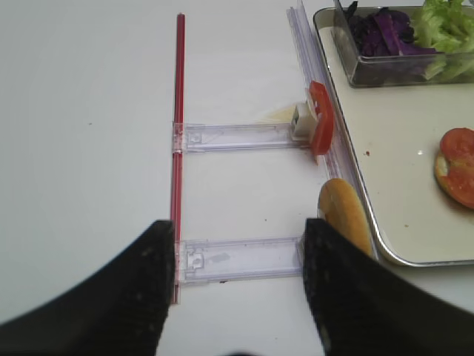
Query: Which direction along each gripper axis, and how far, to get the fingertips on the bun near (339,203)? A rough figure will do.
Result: 8 cm right, 6 cm down and 14 cm forward
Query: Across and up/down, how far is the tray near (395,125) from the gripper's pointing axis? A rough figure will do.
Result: 19 cm right and 5 cm down
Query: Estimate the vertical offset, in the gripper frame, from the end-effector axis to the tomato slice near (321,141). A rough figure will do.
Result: 4 cm down
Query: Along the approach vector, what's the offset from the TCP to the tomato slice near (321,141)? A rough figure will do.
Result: about 24 cm
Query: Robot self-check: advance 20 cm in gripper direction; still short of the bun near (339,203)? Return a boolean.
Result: false
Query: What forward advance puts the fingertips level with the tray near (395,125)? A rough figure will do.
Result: about 31 cm
